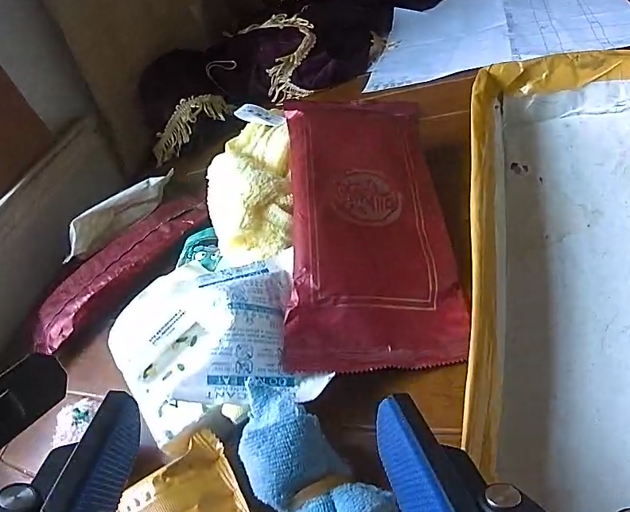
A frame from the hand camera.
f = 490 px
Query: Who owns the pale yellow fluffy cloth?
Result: Can't tell from the photo.
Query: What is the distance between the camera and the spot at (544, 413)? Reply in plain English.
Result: Approximately 16.5 cm.
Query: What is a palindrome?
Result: A palindrome is a word or phrase that reads the same forwards and backwards.
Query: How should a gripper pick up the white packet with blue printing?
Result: Pinch it gently, without tearing it.
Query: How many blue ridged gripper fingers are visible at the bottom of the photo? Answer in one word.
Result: Two
